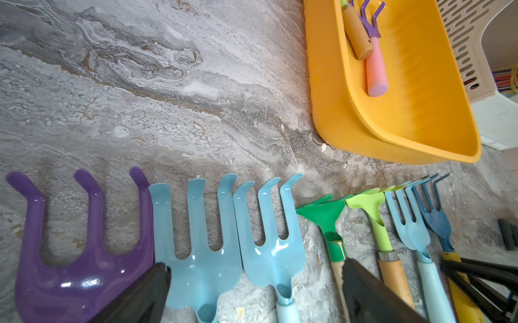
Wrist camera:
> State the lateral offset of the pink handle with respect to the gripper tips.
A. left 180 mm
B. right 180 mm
B
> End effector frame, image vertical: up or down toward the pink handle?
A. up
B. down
A
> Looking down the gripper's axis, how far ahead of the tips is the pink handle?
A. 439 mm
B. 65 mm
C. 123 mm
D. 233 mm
D
